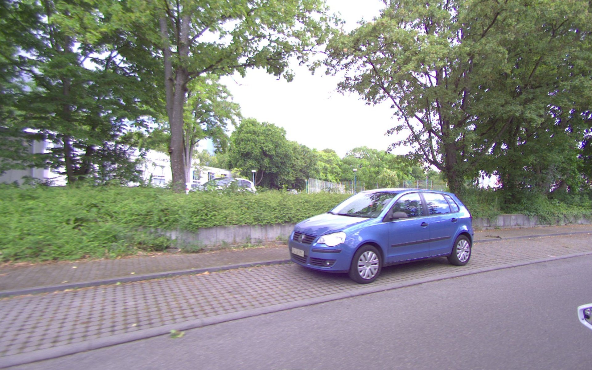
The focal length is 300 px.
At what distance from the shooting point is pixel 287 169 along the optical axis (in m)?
62.1

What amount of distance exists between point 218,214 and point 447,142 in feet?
33.2

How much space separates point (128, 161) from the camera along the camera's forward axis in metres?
12.0

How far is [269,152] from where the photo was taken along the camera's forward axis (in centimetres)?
5684

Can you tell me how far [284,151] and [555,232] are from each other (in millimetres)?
51681

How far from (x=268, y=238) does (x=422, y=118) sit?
29.8 ft

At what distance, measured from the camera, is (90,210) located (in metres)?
6.58

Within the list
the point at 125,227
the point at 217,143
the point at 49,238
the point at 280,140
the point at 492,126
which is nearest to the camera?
the point at 49,238

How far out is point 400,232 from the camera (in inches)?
200

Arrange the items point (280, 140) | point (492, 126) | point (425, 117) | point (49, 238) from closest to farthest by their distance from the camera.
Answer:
point (49, 238)
point (425, 117)
point (492, 126)
point (280, 140)

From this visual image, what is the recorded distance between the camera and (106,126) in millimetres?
10086

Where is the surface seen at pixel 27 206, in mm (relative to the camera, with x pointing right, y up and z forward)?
(-5907, -398, 6619)

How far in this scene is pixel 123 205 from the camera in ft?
23.5

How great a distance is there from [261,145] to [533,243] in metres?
54.3

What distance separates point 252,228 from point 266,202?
95 cm

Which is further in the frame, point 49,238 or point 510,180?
point 510,180

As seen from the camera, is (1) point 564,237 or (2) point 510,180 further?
(2) point 510,180

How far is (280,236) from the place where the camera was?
7651 millimetres

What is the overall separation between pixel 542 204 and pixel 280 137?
50.7 metres

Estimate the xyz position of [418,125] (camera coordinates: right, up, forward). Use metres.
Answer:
(5.04, 2.48, 12.71)

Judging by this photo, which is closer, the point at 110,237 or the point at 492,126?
the point at 110,237

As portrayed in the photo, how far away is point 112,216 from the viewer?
22.4 ft

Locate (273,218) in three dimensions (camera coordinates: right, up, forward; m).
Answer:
(-0.62, -0.76, 7.58)
